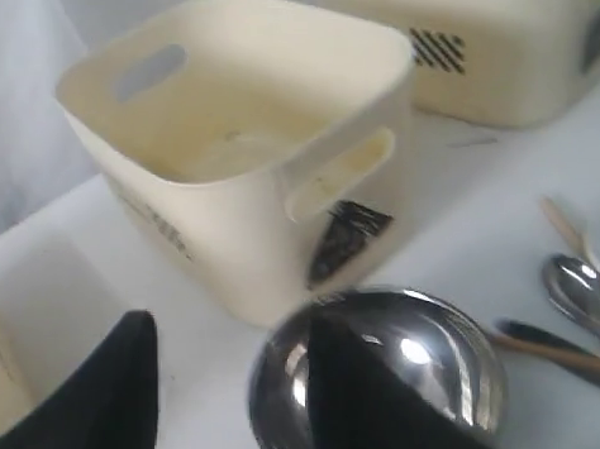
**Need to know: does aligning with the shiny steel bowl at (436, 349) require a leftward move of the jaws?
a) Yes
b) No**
b

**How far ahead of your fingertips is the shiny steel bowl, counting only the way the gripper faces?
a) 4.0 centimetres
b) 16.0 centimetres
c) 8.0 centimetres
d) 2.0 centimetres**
b

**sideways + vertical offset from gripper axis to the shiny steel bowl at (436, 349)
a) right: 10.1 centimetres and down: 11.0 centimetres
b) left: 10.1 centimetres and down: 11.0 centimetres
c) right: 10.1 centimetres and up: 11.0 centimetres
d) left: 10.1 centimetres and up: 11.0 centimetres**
a

